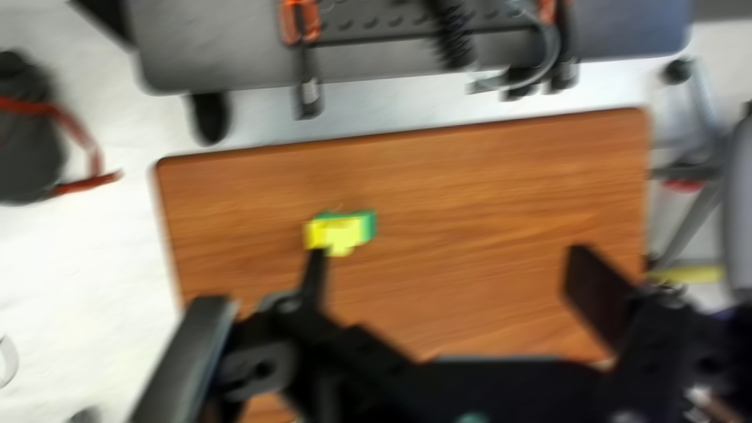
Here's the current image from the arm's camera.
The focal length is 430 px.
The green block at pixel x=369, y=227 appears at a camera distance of 19 in.
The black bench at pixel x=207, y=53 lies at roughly 18 in from the camera.
